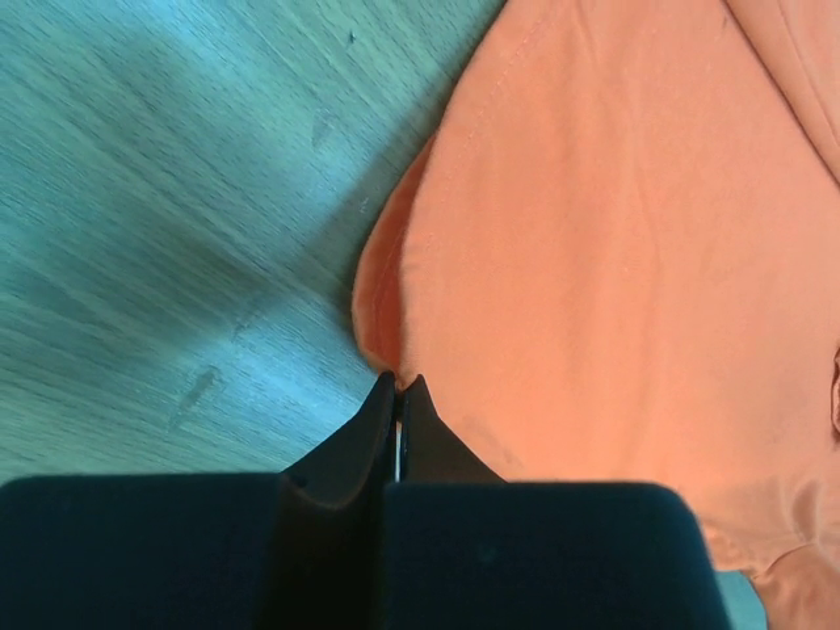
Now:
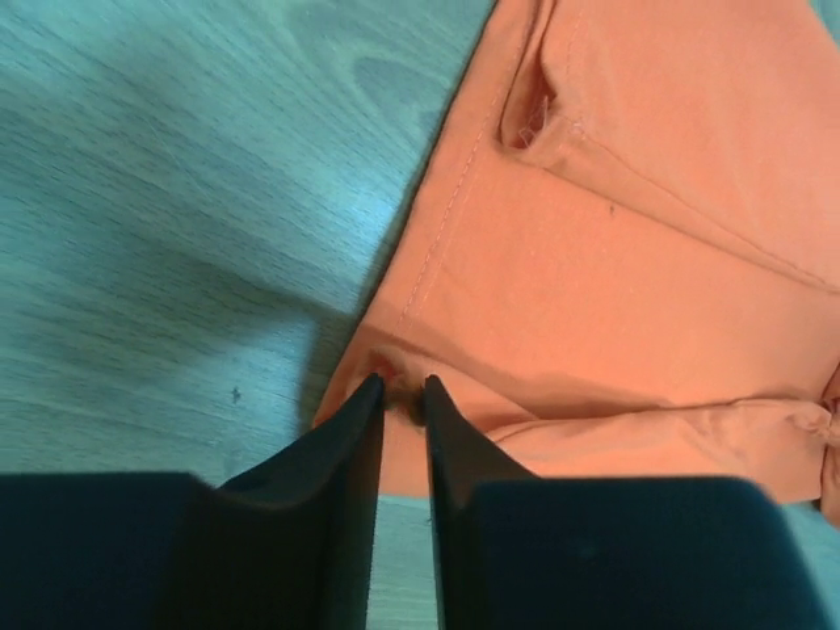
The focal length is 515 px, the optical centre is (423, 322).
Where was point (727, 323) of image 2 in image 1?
[784, 219]
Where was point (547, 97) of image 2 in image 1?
out of view
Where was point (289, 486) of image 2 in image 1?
on the gripper
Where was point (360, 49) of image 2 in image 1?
out of view
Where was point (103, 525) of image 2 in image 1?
on the gripper
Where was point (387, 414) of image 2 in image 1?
moved
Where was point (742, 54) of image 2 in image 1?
out of view
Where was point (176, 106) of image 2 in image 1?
out of view
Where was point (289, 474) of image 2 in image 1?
on the gripper
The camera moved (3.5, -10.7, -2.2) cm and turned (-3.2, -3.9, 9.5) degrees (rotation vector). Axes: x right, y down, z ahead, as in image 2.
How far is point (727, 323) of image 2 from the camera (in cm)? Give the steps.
Match in image 1: (784, 219)
Lens distortion: small
Corrected for the turn = (784, 219) rotated by (3.2, 3.9, -9.5) degrees = (819, 117)
Disparity in y = 117 - 323 = -206 px
Pixels from centre = 117 - 322 = -205 px
Depth = (focal length · move down - pixels from centre · move ahead) / disparity = (515 · (-10.7) - (-205) · (-2.2)) / (-206) = (-5510.5 - 451) / (-206) = -5961.5 / (-206) = 28.9 cm
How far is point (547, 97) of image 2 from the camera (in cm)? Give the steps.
Match in image 1: out of view, so can't triangulate
Depth ≈ 16.3 cm
